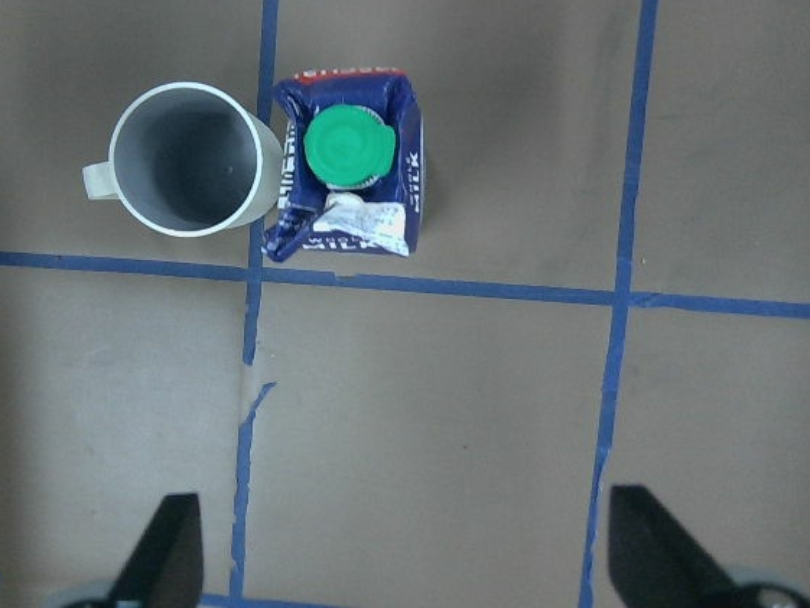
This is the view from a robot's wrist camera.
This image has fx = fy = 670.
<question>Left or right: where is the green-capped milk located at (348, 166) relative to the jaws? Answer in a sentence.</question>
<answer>With respect to the fingers, the green-capped milk located at (348, 166) is located on the left.</answer>
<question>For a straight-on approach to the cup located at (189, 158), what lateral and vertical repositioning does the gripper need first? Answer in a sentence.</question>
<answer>To center the cup located at (189, 158) on the tool axis, the gripper moves 0.122 m to the left and 0.101 m up.</answer>
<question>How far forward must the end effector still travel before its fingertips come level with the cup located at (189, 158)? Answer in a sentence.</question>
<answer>The fingertips would come level with the cup located at (189, 158) after a forward move of 0.300 m.</answer>
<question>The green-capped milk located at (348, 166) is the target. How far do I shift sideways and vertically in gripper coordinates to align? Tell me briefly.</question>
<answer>You'd move 0.013 m to the left and 0.086 m up.</answer>
